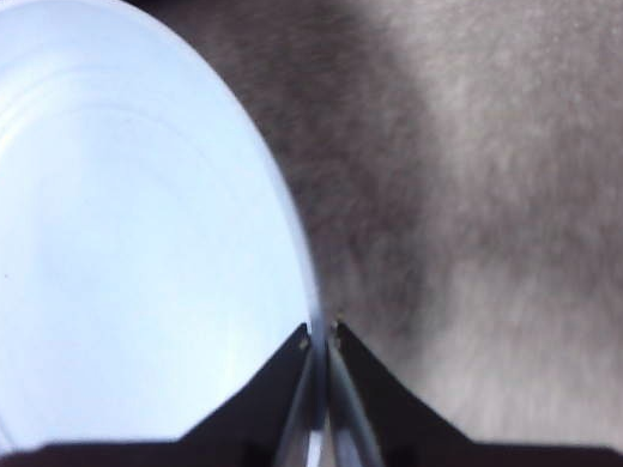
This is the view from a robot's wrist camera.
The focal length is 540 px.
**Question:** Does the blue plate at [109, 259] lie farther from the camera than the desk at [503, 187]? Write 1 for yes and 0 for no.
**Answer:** 1

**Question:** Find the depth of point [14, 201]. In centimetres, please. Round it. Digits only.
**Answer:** 19

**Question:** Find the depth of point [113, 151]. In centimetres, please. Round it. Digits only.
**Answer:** 18

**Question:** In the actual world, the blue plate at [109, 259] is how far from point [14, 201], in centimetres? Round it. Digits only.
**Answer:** 4

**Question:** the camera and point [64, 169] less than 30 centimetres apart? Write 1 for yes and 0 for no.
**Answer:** 1

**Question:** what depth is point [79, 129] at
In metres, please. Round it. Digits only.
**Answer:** 0.18

